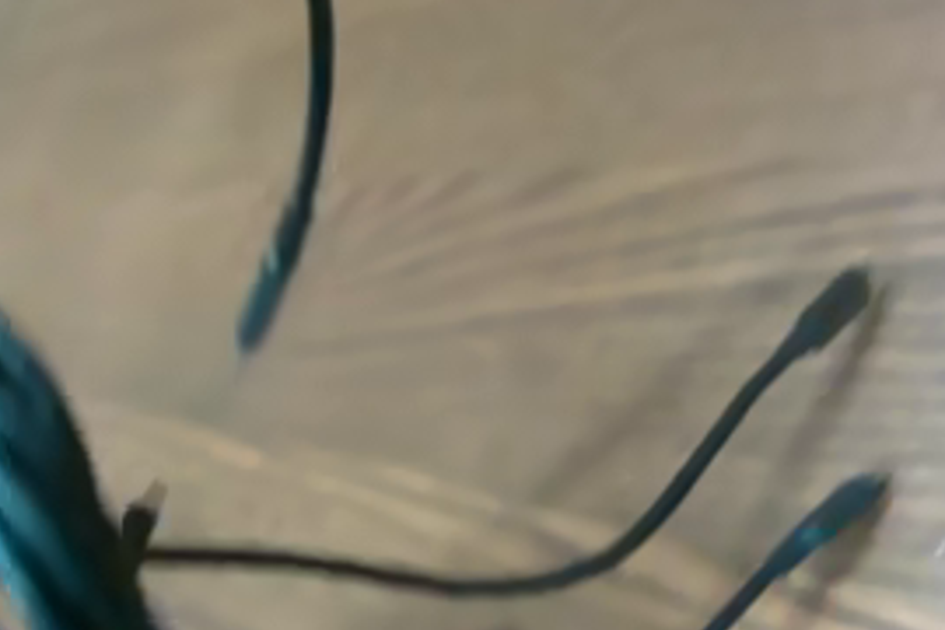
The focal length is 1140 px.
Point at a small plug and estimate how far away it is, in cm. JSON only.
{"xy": [848, 295], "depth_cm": 30.1}
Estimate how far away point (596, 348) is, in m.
0.361
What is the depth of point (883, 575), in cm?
27.0
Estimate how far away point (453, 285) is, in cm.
42.2
